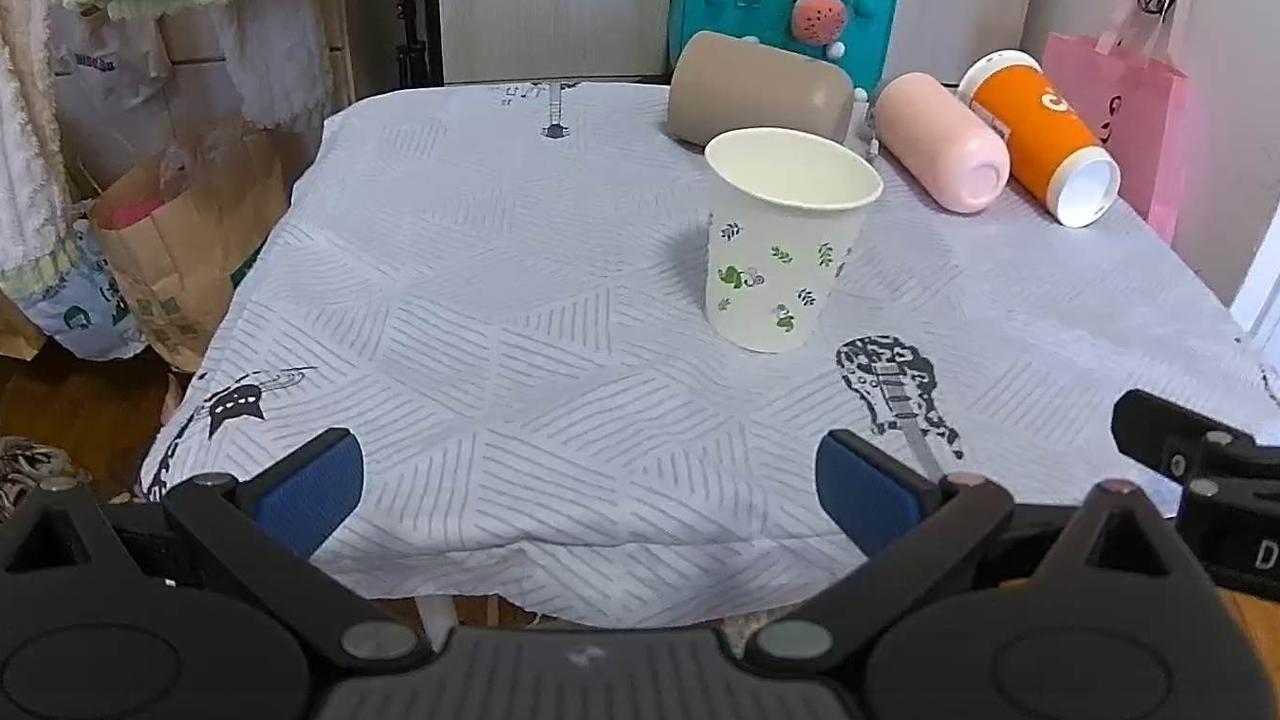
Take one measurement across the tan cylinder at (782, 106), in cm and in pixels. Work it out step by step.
Physical size ≈ 11.1 cm
Edges: (671, 81), (848, 122)
Size in pixels = √((848 - 671)² + (122 - 81)²) = 182 px
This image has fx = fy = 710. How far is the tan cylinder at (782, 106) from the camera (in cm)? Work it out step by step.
Distance from the camera = focal length × physical size / size in pixels = 710 × 11.1 / 182 = 43.3 cm
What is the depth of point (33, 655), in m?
0.04
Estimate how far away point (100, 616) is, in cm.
5.4
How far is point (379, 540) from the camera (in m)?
0.22
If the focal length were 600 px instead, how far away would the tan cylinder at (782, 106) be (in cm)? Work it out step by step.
Distance from the camera = focal length × physical size / size in pixels = 600 × 11.1 / 182 = 36.6 cm
